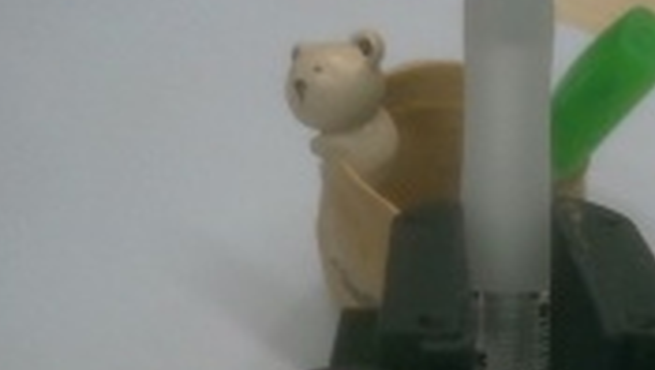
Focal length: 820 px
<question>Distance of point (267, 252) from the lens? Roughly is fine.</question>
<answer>31 cm</answer>
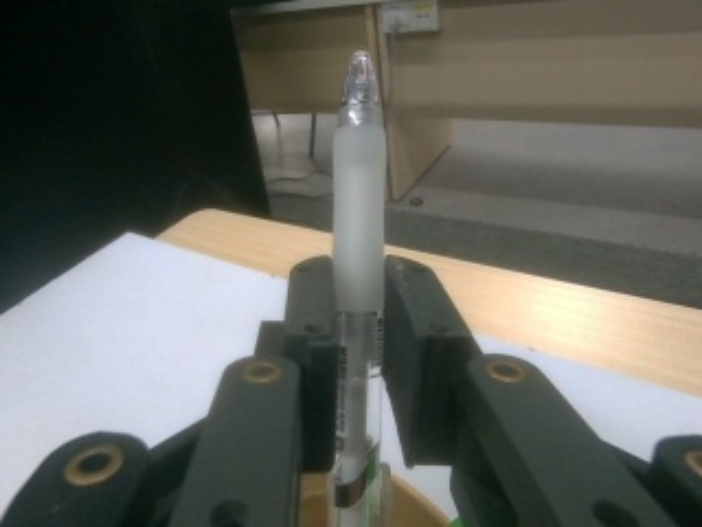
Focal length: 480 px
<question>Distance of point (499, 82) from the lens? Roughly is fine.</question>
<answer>152 cm</answer>
